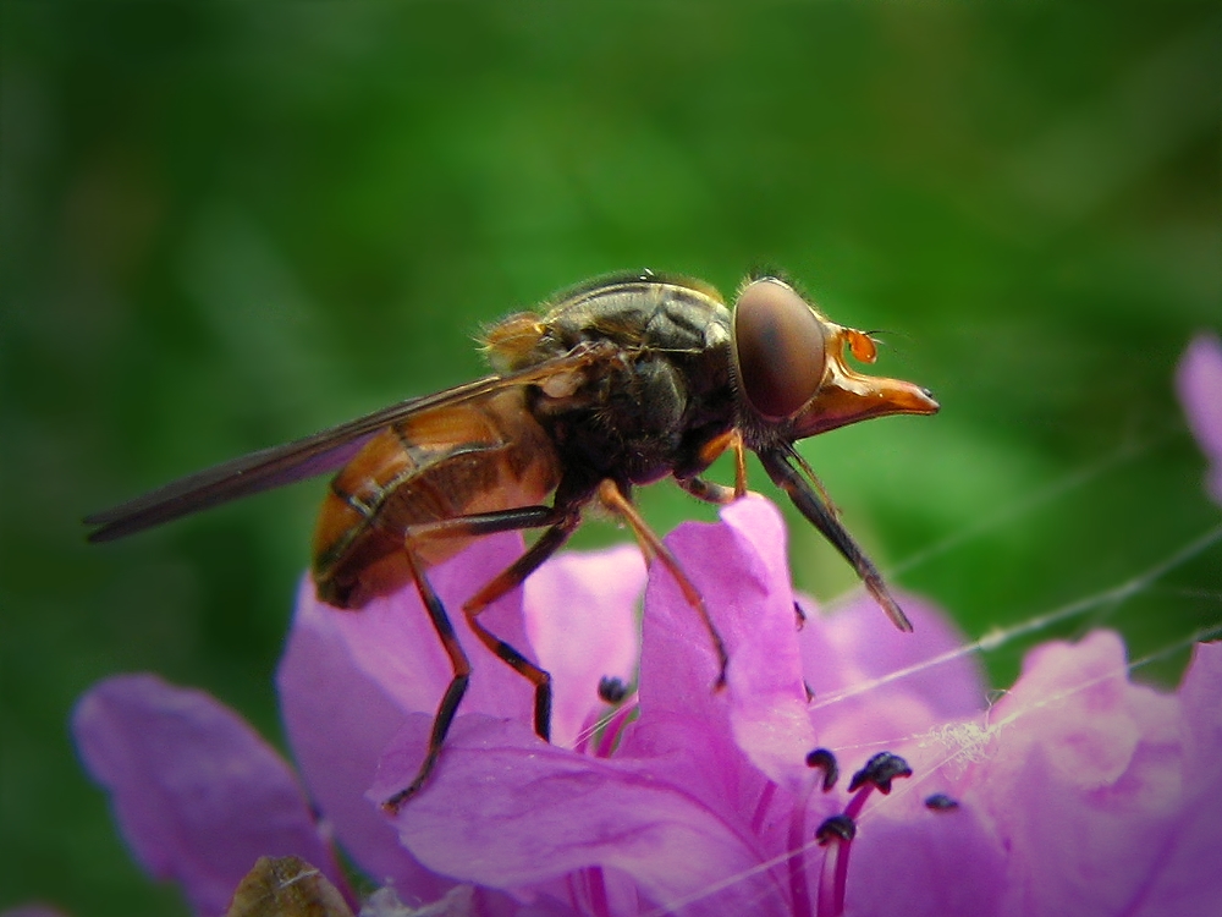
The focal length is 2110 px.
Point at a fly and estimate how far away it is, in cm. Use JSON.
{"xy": [568, 449], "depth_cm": 3.3}
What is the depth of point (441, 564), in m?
0.031
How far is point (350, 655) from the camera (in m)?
0.031
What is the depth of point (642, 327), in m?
0.033
